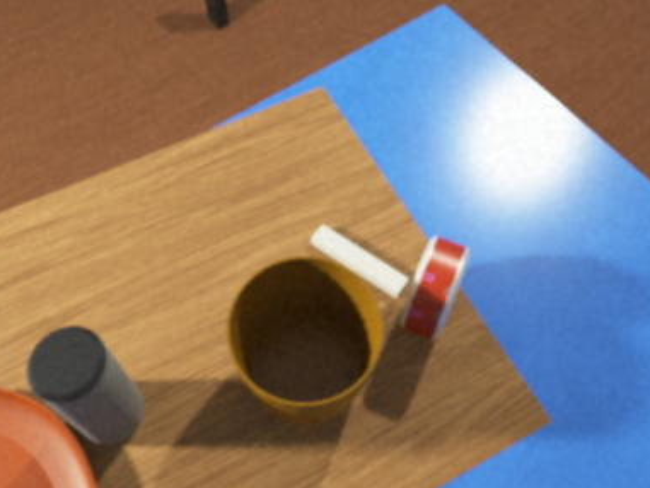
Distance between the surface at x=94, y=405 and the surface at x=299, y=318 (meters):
0.197 meters
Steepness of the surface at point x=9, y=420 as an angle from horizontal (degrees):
15 deg
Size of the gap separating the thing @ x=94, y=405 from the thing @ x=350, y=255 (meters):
0.203 meters
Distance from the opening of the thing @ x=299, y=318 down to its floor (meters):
0.093 meters
